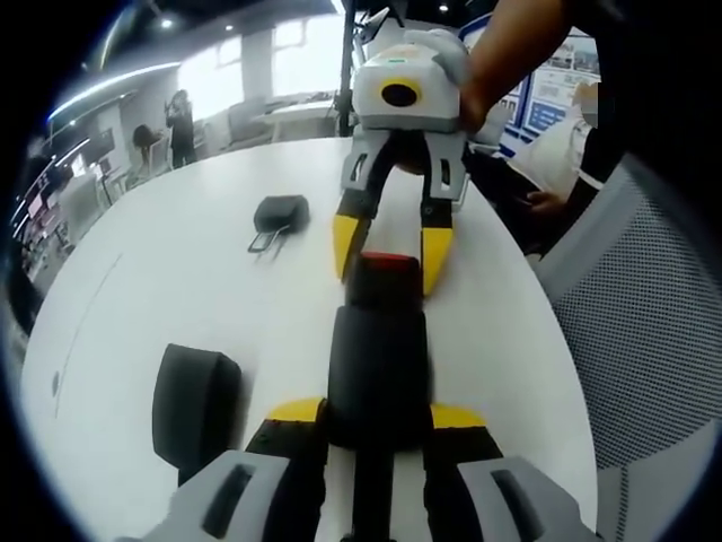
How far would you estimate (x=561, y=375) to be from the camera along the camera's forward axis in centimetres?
12.9

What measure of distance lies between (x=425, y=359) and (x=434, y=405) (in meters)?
0.02

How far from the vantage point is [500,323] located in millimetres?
162

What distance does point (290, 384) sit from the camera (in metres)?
0.13

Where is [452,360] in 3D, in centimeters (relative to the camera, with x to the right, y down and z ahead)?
(5.1, 4.5, 14.2)

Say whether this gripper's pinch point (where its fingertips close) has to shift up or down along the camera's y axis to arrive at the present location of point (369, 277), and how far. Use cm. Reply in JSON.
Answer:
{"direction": "up", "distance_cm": 6.7}

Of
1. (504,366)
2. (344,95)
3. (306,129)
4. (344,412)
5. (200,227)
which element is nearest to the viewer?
(344,412)

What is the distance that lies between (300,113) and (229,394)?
183.6 centimetres

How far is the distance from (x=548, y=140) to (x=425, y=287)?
88.2 centimetres

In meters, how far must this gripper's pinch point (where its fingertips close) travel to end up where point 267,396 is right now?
0.07

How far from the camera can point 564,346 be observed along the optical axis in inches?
5.73

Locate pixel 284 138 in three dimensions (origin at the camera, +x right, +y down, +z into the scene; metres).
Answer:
(-0.737, -1.273, 1.614)

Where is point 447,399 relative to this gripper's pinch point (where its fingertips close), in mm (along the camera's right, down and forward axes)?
(40, 6, 10)

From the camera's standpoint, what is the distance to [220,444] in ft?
0.30

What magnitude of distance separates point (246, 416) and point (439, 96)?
23.7cm

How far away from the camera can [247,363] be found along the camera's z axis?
13.5 centimetres

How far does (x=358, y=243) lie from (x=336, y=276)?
0.03 metres

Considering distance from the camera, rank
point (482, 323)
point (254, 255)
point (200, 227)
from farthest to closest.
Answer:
1. point (200, 227)
2. point (254, 255)
3. point (482, 323)

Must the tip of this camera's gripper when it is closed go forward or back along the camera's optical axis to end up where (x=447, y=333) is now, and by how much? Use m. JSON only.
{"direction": "forward", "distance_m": 0.040}

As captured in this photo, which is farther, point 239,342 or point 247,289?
point 247,289

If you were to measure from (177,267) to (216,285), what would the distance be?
0.08 m

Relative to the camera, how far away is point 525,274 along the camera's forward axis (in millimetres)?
198

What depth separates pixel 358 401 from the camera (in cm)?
9.6

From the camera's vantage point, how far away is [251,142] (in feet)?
5.95

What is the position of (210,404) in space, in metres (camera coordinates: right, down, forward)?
(-0.086, 0.061, 0.094)

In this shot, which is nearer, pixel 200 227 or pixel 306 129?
pixel 200 227

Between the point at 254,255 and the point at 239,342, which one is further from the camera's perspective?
the point at 254,255
